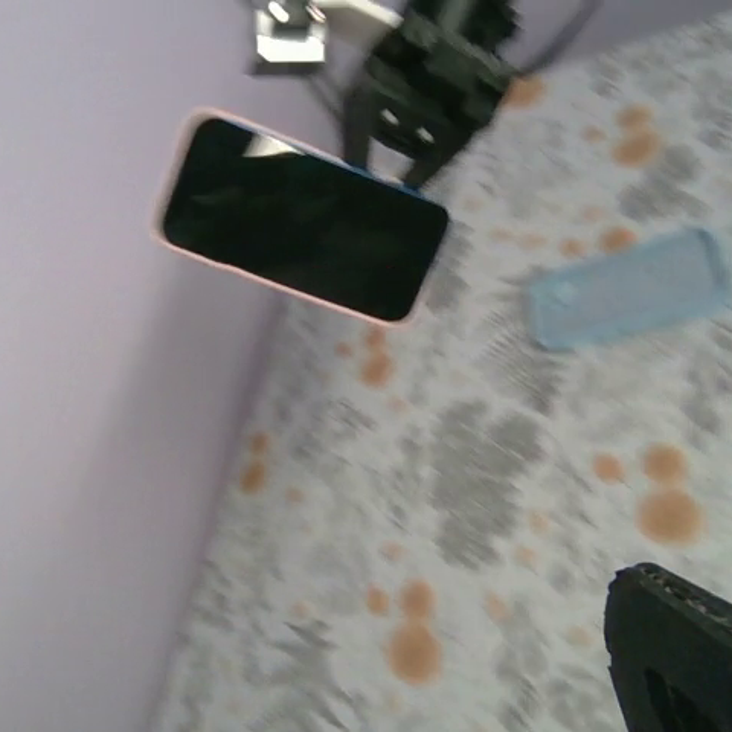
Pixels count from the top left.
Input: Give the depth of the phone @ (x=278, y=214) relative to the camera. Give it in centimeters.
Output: approx. 33.7 centimeters
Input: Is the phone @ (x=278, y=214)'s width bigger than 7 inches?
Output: no
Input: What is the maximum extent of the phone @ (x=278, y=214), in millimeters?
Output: approx. 141 millimeters
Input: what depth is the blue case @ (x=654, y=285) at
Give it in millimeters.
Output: approx. 549 millimeters
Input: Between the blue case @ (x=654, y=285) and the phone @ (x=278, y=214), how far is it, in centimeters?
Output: approx. 38.0 centimeters
